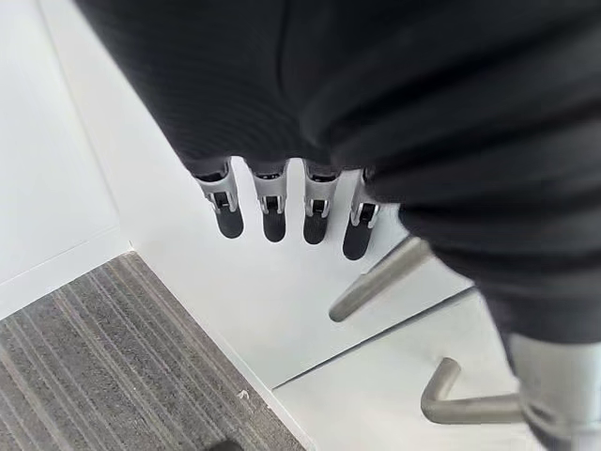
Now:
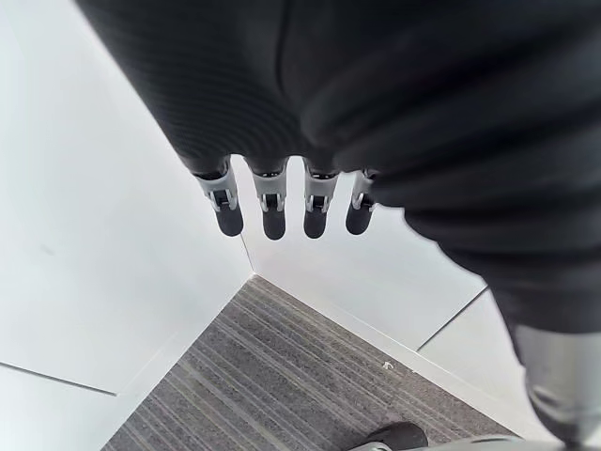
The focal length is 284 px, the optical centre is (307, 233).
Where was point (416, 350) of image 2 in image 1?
[270, 390]
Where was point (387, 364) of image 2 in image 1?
[244, 392]
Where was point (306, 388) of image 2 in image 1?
[139, 402]
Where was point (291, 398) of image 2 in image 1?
[115, 411]
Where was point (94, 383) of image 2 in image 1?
out of view
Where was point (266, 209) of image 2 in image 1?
on the gripper
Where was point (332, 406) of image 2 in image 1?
[162, 430]
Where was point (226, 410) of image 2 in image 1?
[27, 406]
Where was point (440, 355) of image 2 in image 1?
[294, 404]
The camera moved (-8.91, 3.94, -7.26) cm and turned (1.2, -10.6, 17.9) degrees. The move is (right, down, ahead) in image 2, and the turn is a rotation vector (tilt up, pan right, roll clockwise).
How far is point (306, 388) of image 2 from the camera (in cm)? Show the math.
Match in image 1: (139, 402)
Lens distortion: small
Corrected for the turn = (139, 402) rotated by (-1.2, 10.6, -17.9) degrees = (257, 431)
Disparity in x = 257 - 306 = -49 px
Pixels from centre = 257 - 307 = -50 px
Depth = (focal length × move right - pixels from centre × move ahead) / disparity = (284 × (-8.91) - (-50) × (-7.26)) / (-49) = (-2530.44 - 363) / (-49) = -2893.44 / (-49) = 59.0 cm
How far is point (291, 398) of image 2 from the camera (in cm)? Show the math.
Match in image 1: (115, 411)
Lens distortion: small
Corrected for the turn = (115, 411) rotated by (-1.2, 10.6, -17.9) degrees = (239, 444)
Disparity in x = 239 - 291 = -52 px
Pixels from centre = 239 - 307 = -68 px
Depth = (focal length × move right - pixels from centre × move ahead) / disparity = (284 × (-8.91) - (-68) × (-7.26)) / (-52) = (-2530.44 - 493.68) / (-52) = -3024.12 / (-52) = 58.2 cm
